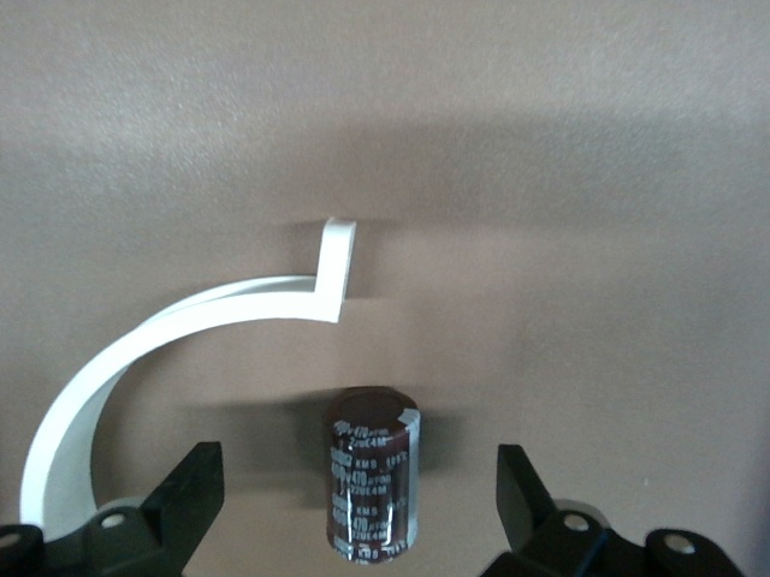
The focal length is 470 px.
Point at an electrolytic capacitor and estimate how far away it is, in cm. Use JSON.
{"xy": [371, 470], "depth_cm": 13.1}
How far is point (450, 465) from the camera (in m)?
0.17
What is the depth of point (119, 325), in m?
0.15
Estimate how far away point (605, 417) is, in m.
0.16
